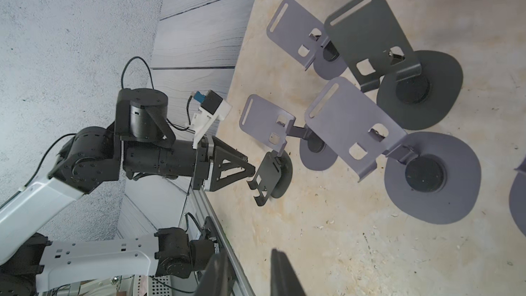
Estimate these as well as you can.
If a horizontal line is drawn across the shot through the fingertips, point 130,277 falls below it.
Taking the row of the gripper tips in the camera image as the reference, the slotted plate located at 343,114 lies above it.
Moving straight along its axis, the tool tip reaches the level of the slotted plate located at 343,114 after 5.7 inches.
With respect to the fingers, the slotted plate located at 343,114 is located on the right.
